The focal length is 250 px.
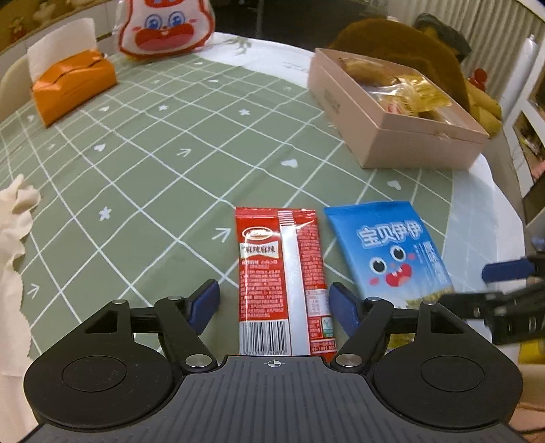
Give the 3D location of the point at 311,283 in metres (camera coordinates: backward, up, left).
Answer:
(-0.155, -0.036, -0.024)

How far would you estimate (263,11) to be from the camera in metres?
1.689

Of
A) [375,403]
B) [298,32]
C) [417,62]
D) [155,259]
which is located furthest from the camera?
[298,32]

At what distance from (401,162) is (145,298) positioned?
10.73 inches

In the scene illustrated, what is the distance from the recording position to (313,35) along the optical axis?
1650 mm

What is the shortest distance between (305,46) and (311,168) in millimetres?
2136

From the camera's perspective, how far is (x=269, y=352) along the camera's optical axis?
5.08 inches

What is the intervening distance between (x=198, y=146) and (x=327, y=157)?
13.3 cm

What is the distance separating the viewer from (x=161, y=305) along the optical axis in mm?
89

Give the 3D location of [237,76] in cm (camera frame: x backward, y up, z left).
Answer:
(-35.6, 23.7, 5.6)

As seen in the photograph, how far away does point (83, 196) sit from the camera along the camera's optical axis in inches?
7.73

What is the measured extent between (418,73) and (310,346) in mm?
450

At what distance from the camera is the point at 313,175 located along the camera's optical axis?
23.2 centimetres

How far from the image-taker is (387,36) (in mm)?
564

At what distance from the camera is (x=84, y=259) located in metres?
0.162

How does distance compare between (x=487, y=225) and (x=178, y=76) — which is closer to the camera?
(x=487, y=225)

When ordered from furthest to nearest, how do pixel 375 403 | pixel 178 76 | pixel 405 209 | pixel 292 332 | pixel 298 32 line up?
pixel 298 32
pixel 178 76
pixel 405 209
pixel 292 332
pixel 375 403

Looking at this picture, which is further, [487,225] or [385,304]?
[487,225]

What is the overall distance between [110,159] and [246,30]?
2.357m

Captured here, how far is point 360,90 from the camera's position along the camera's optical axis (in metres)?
0.221

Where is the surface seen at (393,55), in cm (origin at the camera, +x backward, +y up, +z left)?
(-56.7, 50.0, -35.5)

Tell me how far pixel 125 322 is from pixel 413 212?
0.223 metres

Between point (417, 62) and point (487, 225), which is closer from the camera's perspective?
point (487, 225)
